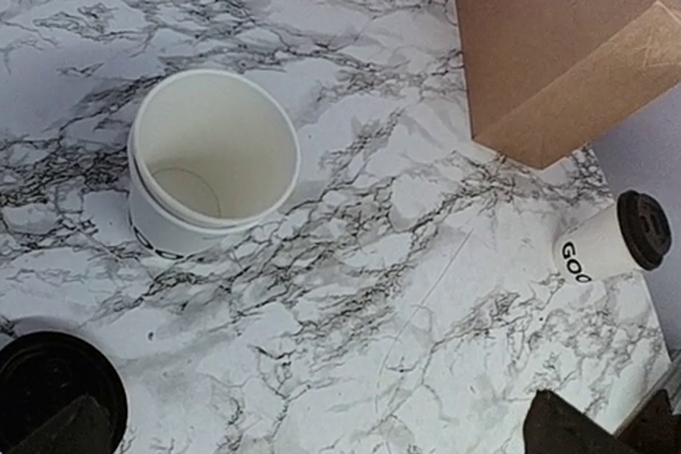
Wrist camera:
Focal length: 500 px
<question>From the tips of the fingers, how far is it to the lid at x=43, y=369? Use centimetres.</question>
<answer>Estimated at 24.4 cm.</answer>
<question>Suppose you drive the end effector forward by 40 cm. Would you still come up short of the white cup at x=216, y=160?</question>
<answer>no</answer>
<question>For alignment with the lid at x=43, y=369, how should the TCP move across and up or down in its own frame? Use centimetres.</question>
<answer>It's 16.6 cm left and 13.2 cm down.</answer>
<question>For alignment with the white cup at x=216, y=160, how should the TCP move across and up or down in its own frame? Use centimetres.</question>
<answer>It's 6.4 cm left and 4.1 cm down.</answer>
